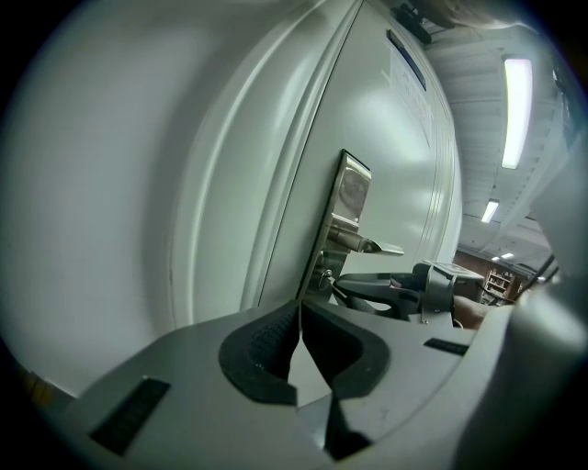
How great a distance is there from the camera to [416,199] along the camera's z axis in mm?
342

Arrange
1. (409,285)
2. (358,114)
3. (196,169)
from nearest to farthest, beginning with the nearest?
(196,169)
(409,285)
(358,114)

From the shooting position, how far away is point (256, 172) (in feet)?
0.44

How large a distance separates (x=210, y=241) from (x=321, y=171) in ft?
0.53

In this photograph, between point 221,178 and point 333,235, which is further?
point 333,235

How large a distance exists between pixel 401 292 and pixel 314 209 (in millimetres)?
152

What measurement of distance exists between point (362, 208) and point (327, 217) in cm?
7.3

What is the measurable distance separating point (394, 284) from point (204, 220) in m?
0.21

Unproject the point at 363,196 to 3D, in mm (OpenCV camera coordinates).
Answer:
(113, -61, 214)

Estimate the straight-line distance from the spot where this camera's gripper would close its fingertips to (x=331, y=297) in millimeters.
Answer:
163

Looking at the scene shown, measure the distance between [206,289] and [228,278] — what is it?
1.08 inches

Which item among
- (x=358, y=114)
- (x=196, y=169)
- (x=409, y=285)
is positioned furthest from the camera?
(x=358, y=114)

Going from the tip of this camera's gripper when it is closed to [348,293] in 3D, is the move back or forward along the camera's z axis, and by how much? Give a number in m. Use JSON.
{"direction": "forward", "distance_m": 0.054}

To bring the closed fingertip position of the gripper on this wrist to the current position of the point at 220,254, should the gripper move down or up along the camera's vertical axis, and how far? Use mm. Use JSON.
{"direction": "up", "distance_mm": 31}

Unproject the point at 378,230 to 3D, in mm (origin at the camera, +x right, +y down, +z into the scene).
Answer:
(177, -5, 272)

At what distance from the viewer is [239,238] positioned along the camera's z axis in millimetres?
142

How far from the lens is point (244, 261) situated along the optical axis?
15.4 cm

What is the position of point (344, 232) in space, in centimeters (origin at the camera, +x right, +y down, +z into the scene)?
(7.3, -0.1, 20.0)

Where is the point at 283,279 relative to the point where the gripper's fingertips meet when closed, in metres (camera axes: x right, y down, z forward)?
(-0.026, 0.014, 0.085)

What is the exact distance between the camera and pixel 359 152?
20.3 centimetres

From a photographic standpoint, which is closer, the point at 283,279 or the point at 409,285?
the point at 409,285

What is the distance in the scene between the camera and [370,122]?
199 millimetres

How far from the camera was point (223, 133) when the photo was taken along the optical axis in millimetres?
99

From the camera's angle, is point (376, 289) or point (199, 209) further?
point (376, 289)

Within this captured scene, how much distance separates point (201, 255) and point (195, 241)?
1.6cm

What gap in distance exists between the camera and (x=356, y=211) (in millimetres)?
213

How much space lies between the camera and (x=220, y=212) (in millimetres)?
122
